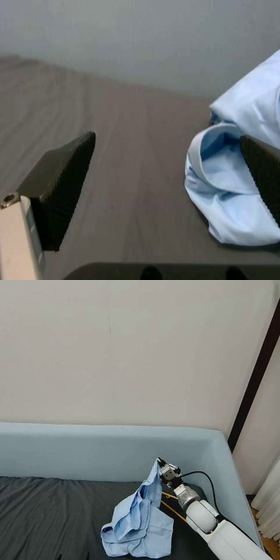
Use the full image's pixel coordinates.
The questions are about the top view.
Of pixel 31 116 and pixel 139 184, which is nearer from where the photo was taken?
pixel 139 184

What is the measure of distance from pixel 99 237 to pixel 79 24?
55.8 centimetres

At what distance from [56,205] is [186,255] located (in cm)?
21.5

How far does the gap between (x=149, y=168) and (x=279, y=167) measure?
26.7 centimetres

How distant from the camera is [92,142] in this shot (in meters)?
0.121

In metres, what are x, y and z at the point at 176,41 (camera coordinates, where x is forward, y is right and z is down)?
(0.610, 0.120, -0.240)

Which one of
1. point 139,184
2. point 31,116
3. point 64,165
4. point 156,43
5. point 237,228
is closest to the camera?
point 64,165

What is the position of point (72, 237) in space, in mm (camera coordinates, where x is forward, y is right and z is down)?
(256, -90, 98)

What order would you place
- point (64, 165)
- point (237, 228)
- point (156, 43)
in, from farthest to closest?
point (156, 43), point (237, 228), point (64, 165)

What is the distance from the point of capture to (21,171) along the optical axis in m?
0.323

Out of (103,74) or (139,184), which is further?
(103,74)

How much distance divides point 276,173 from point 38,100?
0.499 metres

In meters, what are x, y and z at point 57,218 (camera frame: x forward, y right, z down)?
(0.085, -0.036, 0.026)

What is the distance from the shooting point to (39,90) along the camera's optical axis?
19.96 inches

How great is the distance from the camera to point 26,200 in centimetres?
7.6

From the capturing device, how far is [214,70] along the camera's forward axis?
2.050ft

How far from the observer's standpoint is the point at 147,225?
0.275m

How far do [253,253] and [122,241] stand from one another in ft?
0.611

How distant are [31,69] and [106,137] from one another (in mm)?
356

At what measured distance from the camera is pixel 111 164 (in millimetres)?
348

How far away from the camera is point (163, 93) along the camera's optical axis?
565mm

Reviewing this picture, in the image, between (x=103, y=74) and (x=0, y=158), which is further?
(x=103, y=74)

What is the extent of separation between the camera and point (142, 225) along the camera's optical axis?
0.274m
